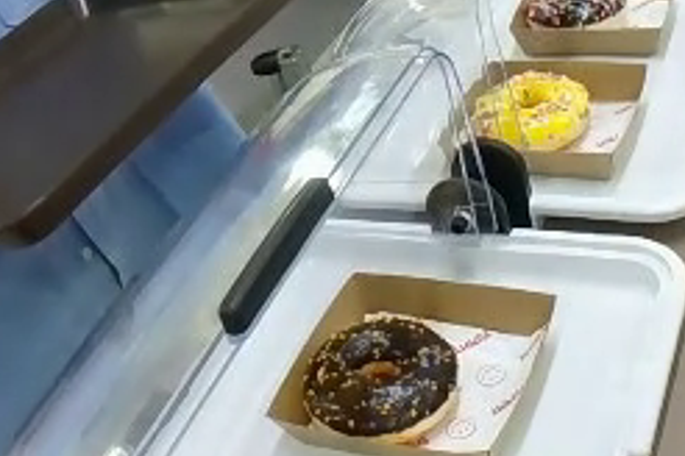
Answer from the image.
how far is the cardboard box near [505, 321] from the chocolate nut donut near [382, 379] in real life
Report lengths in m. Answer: 0.092 m
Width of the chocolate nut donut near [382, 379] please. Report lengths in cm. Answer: 8.9 cm
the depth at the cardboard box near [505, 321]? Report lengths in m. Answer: 0.633 m
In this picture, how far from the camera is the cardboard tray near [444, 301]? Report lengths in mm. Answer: 645 mm
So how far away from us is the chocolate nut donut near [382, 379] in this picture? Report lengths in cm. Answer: 58.9 cm
